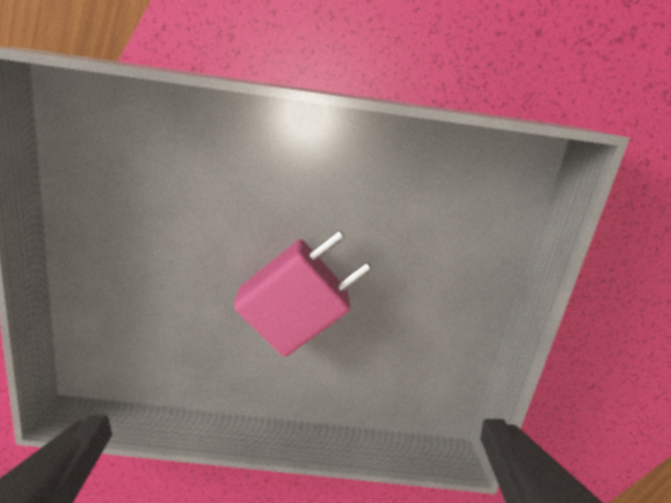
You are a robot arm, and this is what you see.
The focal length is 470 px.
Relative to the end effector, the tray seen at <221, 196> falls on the left.
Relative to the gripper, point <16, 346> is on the left.
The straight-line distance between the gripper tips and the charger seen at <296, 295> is 8.0 centimetres.
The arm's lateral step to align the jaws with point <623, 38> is 12.3 centimetres to the right.
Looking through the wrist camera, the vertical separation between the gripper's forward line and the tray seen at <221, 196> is 3.3 centimetres up.
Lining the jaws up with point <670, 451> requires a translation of 20.0 centimetres to the right and 11.2 centimetres down.
